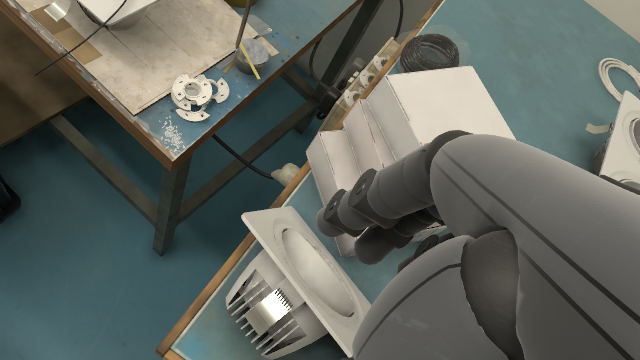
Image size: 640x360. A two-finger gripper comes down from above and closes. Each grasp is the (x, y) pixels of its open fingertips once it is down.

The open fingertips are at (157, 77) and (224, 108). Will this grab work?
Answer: Yes

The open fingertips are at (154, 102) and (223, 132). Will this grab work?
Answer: No

